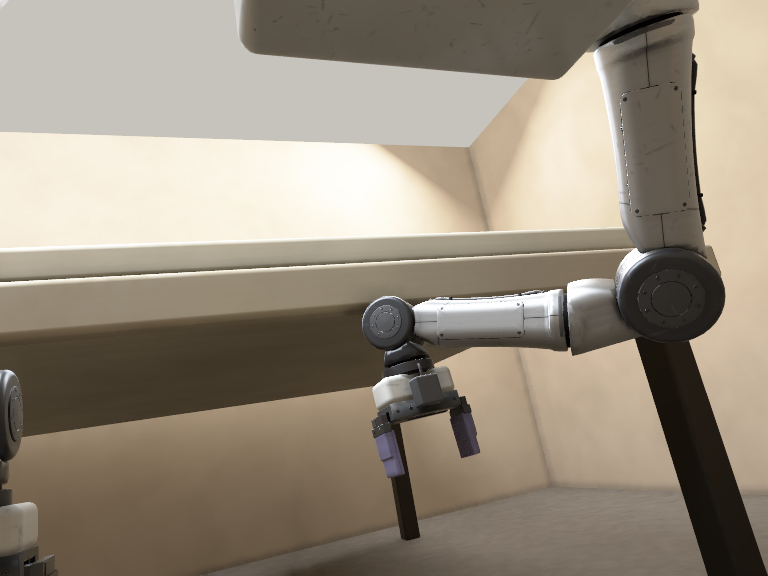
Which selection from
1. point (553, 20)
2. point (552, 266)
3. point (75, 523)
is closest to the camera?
point (553, 20)

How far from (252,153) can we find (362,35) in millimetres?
2884

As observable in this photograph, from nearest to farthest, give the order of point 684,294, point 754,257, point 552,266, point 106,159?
1. point 684,294
2. point 552,266
3. point 754,257
4. point 106,159

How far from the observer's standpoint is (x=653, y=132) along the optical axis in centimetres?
53.6

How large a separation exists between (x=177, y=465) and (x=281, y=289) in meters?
2.134

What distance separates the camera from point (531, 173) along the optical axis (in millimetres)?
3069

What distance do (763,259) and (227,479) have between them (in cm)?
242.3

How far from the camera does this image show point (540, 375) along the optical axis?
122.78 inches

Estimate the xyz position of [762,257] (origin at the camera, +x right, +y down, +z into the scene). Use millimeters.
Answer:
(1355, -109, 1898)

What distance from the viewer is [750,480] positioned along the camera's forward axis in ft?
6.542

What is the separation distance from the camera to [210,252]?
70.5 centimetres

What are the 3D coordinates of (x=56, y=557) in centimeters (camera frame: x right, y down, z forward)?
(-137.6, 113.2, 222.8)

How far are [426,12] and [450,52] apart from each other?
0.173ft

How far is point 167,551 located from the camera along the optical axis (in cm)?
236.4

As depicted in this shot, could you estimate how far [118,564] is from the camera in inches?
90.17

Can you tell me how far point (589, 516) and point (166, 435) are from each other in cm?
190.4

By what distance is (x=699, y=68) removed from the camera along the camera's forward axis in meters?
2.071

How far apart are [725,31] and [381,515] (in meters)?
2.585

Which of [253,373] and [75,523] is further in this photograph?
[75,523]

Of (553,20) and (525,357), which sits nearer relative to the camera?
(553,20)

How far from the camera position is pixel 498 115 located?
10.930 ft

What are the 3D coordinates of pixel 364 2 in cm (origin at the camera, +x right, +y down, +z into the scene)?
(-1.4, -19.9, 37.0)
